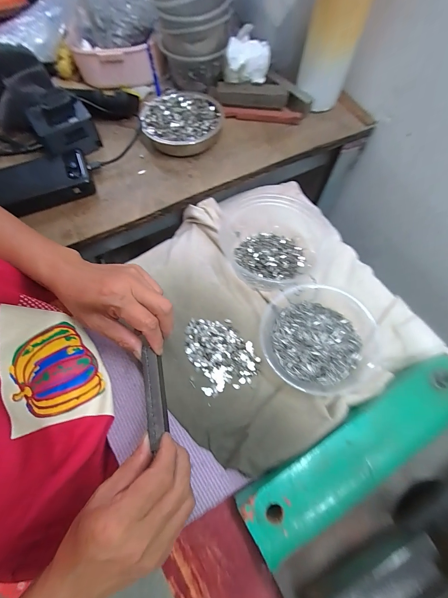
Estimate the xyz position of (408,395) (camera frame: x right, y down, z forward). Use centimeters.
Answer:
(17.8, 9.5, 25.3)

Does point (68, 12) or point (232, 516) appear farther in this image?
point (68, 12)

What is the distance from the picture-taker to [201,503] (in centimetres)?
24.5

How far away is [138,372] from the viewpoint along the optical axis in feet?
1.000

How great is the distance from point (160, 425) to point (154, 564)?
0.313 ft

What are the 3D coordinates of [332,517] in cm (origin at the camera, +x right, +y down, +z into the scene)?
(8.8, 17.8, 20.1)

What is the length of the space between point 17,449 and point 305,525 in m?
0.238

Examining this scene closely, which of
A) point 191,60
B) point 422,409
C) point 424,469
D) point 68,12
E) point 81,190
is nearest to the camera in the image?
point 424,469

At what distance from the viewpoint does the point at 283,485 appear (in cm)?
21.8

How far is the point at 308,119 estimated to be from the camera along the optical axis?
0.452m

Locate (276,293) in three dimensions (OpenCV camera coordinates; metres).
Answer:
(0.068, -0.004, 0.353)

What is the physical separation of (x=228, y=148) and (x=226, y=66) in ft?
0.370

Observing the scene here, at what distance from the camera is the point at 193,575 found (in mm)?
227

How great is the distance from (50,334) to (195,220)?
9.56 inches

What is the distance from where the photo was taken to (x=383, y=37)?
39.0cm

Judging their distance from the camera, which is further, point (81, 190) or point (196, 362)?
point (81, 190)

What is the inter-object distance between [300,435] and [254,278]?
0.198 metres

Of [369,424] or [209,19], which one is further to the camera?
[209,19]

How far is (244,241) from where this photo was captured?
38.4 centimetres

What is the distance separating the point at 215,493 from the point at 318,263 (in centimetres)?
31.0

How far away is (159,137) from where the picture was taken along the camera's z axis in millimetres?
410

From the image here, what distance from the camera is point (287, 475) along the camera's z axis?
8.75 inches

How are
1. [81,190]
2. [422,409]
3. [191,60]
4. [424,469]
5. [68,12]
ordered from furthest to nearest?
1. [68,12]
2. [191,60]
3. [81,190]
4. [422,409]
5. [424,469]
